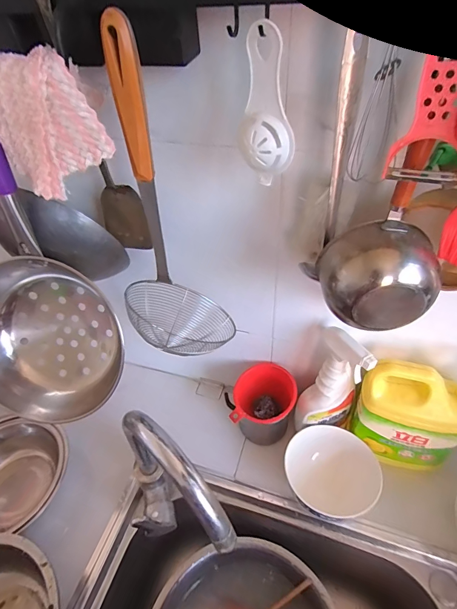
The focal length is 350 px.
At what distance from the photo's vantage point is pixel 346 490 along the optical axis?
1.783ft

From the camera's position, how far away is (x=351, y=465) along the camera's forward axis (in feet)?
1.816

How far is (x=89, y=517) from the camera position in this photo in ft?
2.032

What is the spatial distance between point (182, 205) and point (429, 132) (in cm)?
28.4

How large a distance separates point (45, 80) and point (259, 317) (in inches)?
15.28

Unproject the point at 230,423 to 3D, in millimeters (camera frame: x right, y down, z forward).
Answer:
(3, 236, 694)

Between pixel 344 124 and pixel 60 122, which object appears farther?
pixel 60 122

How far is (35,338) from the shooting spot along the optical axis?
0.511m

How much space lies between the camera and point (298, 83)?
32.9 cm

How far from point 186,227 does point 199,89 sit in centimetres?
16.1

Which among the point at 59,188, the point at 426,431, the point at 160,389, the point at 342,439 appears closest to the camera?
the point at 59,188

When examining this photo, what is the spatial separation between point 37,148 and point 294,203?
0.869 feet

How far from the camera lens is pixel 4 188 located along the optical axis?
1.199ft

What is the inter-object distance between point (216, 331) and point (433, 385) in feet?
0.976

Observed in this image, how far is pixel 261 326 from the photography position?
22.22 inches

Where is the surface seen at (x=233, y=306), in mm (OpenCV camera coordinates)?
(8, 2, 548)

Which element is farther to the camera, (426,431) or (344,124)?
(426,431)

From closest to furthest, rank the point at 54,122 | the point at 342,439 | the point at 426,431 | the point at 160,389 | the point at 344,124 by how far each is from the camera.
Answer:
the point at 344,124 → the point at 54,122 → the point at 426,431 → the point at 342,439 → the point at 160,389

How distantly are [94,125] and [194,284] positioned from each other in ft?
0.841

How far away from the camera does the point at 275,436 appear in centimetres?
61.6

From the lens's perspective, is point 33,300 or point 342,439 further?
point 342,439

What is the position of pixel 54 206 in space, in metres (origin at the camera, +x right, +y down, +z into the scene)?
(-0.207, -0.116, 0.416)

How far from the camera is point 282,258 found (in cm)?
46.5
